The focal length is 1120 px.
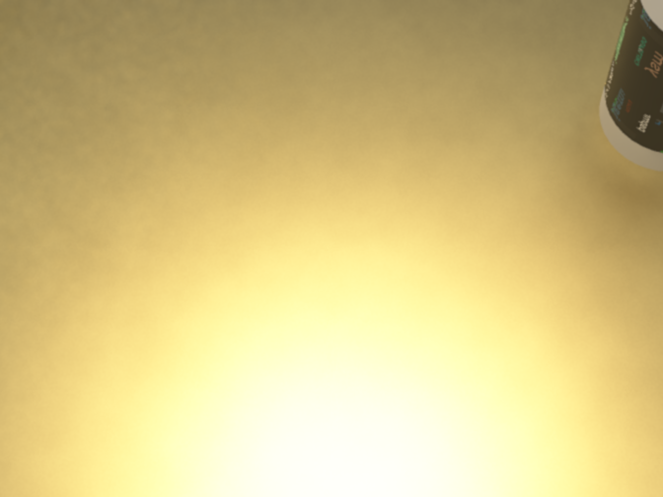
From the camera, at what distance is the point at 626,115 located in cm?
43.7

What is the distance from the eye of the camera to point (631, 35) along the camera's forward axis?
1.322ft

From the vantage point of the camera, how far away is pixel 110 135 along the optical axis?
0.481 meters

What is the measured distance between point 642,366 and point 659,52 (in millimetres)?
118

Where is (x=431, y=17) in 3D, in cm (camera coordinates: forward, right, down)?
(49.4, 4.4, -10.2)

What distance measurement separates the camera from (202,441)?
42.6 centimetres

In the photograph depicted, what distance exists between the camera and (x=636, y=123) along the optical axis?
435mm

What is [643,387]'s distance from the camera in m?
0.422

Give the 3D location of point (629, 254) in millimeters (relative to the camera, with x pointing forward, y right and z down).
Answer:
(443, 118, 3)

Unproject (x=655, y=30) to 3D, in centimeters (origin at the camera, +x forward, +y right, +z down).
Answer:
(38.4, 11.1, -7.5)

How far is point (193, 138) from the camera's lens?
0.478 meters

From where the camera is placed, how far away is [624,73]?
0.422m

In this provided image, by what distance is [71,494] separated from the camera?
0.421 meters
